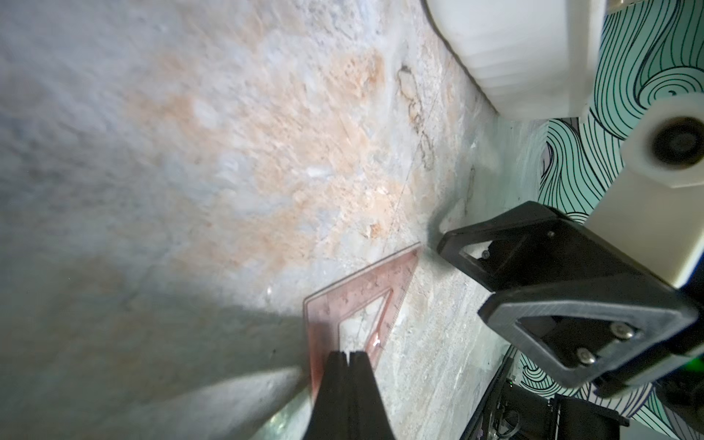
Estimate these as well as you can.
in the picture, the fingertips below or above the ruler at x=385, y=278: Below
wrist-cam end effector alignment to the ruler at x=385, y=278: Right 0.019 m and up 0.010 m
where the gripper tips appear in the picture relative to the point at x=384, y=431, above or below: Above
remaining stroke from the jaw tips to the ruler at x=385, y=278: 0.036 m
